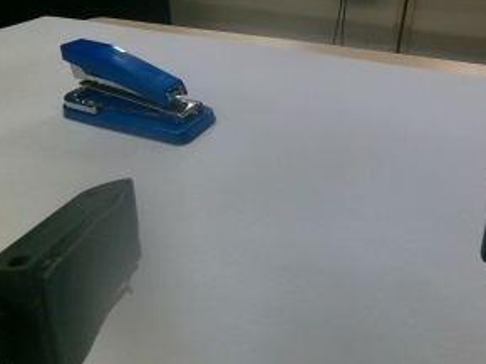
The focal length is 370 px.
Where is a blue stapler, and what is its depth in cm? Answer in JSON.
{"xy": [126, 99], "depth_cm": 29.2}
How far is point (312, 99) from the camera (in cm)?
33.4
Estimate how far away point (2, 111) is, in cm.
32.6
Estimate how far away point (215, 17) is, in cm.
162.8
